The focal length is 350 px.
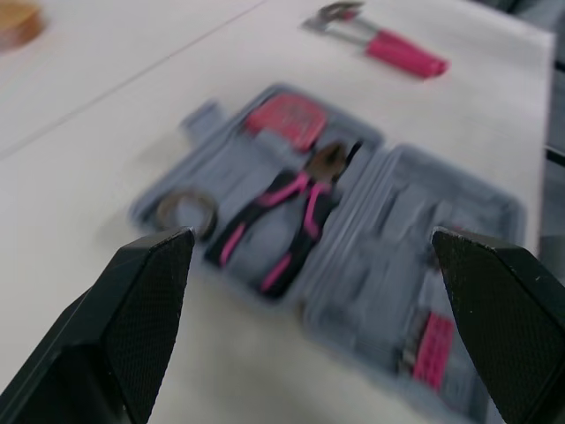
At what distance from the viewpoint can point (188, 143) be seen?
281mm

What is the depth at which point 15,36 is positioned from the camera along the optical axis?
1.020 ft

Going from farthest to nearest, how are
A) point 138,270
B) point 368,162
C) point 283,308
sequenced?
point 368,162 → point 283,308 → point 138,270

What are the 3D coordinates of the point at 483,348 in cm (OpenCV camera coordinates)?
(4.3, 3.1, 7.7)

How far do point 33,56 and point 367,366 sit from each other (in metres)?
0.384

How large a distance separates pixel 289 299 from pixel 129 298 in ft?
0.499

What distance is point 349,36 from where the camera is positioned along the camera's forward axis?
1.465 feet

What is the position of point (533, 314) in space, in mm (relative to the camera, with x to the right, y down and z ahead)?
(44, 19, 62)

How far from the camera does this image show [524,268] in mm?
69

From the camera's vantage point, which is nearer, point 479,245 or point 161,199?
point 479,245

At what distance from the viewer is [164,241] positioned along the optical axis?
0.268 feet

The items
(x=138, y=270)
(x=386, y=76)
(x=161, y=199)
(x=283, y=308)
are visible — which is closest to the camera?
(x=138, y=270)

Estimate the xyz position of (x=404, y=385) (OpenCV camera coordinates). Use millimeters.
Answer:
(61, 93, 183)

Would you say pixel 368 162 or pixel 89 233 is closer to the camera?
pixel 89 233

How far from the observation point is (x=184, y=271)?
94mm

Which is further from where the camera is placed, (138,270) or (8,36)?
(8,36)

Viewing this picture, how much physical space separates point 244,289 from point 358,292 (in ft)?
0.238

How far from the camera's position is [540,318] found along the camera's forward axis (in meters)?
0.061

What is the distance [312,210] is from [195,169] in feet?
0.298

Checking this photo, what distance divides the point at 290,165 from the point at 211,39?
0.702 ft

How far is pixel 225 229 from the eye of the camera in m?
0.224

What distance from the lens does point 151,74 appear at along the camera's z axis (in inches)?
12.97

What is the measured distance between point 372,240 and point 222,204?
108 millimetres
